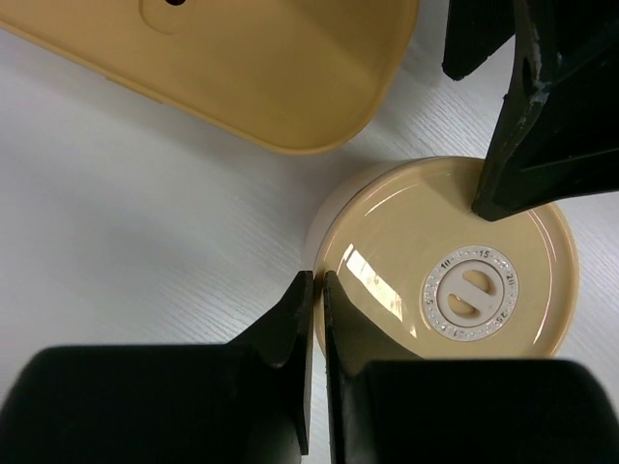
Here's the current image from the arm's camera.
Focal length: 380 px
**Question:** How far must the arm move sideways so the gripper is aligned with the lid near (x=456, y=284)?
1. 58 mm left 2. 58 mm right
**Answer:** 2

